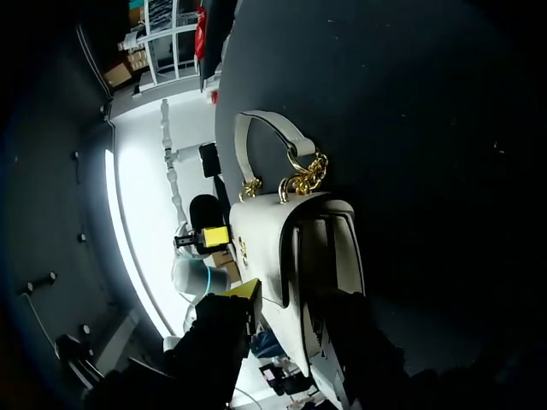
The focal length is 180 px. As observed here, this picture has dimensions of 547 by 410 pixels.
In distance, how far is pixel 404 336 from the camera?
74 millimetres

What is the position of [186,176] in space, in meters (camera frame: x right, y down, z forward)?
(-1.549, -0.567, 2.571)

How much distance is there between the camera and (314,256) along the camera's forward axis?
3.90 inches

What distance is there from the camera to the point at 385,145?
0.068 meters

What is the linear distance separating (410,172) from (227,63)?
364 millimetres

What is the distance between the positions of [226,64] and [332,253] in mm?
374

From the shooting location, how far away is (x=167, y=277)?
7.991 ft

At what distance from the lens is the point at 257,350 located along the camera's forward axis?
7.082 feet

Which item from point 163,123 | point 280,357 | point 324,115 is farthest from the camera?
point 280,357

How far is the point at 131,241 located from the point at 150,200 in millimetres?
790

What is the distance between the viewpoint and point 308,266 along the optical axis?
3.84 inches

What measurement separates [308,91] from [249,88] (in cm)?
13.3

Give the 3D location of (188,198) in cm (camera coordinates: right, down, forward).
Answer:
(-150.0, -20.7, 257.9)

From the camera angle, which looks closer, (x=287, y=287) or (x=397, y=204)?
(x=397, y=204)

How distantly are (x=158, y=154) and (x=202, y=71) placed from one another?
2.293 metres

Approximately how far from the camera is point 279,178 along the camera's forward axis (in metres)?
0.184

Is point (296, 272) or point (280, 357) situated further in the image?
point (280, 357)

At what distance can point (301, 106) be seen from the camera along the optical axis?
114 millimetres

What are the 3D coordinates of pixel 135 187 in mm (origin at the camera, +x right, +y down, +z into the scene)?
(-2414, -396, 2204)

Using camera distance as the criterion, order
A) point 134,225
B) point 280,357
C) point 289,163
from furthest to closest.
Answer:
1. point 280,357
2. point 134,225
3. point 289,163

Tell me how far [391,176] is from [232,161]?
0.372 meters

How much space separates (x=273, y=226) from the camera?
10.0cm
